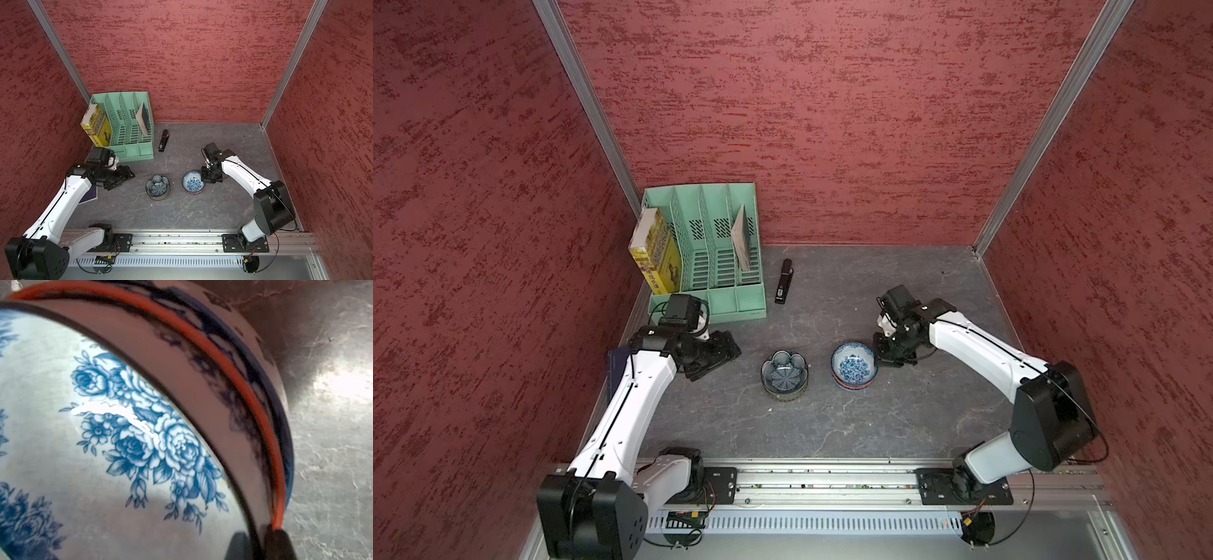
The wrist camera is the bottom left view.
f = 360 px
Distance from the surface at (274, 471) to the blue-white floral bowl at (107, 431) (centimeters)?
Somewhere around 8.9 cm.
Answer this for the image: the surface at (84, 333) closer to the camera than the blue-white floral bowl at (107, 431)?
Yes
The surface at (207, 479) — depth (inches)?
The surface at (207, 479) sits about 5.8 in away.
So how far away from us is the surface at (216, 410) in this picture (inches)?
The depth is 3.4 in.
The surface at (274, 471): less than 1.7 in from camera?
No
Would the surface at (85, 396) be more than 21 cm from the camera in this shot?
No
